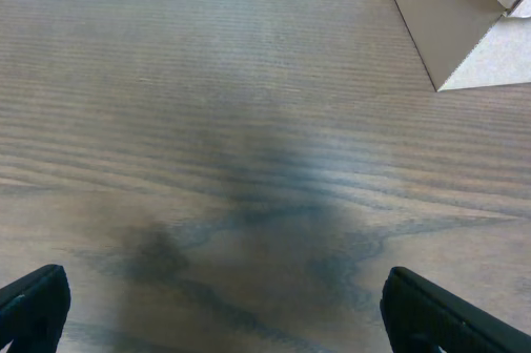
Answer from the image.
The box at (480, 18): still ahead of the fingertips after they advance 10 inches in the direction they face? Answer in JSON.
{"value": false}
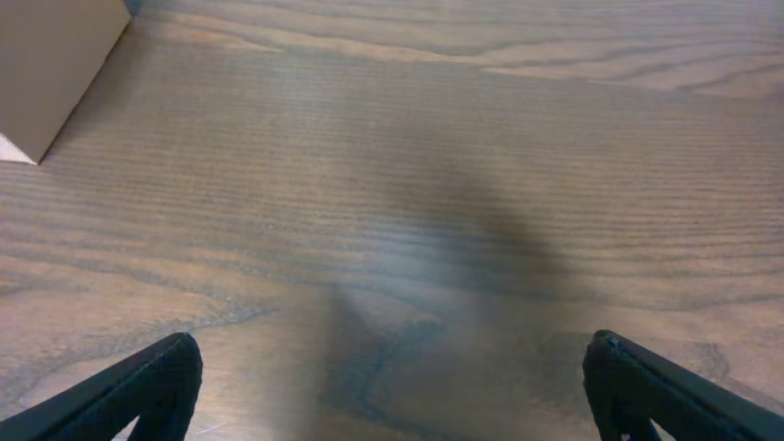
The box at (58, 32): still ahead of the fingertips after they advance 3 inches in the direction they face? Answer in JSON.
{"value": true}
